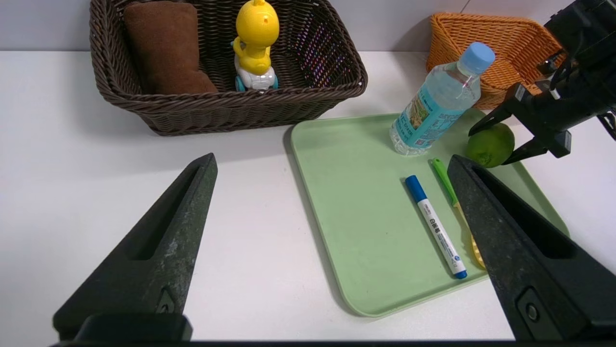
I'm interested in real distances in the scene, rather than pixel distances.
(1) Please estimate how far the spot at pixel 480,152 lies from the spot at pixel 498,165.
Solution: That's roughly 3.3 centimeters.
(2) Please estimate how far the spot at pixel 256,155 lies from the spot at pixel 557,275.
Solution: That's roughly 36.9 centimeters.
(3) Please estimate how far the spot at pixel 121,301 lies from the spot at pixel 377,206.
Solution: That's roughly 37.6 centimeters.
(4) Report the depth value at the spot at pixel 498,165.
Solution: Around 47.4 centimeters.
